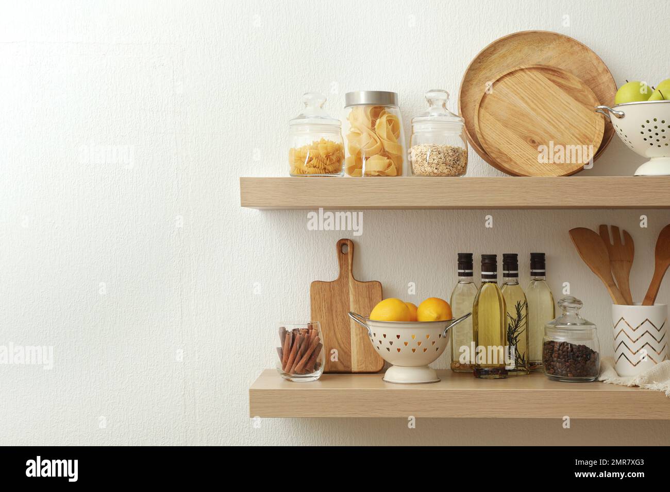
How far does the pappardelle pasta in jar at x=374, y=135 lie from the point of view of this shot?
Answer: approx. 2.04 meters
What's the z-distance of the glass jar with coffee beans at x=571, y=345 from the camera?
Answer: approx. 2.02 meters
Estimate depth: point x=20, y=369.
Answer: approx. 2.21 meters
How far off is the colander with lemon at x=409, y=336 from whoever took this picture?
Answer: approx. 2.00 meters
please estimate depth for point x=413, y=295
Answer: approx. 2.18 meters
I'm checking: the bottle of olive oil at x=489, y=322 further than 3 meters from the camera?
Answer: no
